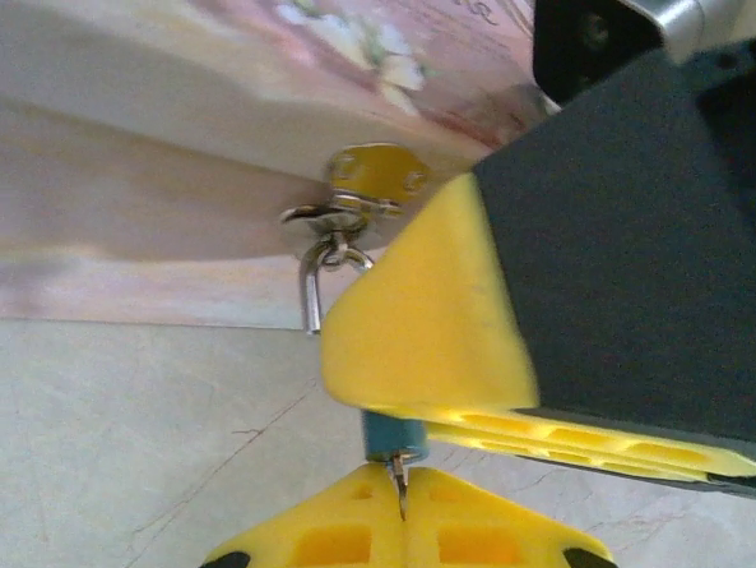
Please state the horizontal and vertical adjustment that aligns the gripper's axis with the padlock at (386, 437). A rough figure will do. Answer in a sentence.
Adjust 3 mm left and 14 mm up.
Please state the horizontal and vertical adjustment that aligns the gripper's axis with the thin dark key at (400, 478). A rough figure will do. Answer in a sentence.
Adjust 1 mm left and 9 mm up.
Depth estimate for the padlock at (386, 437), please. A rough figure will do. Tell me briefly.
86 mm from the camera.
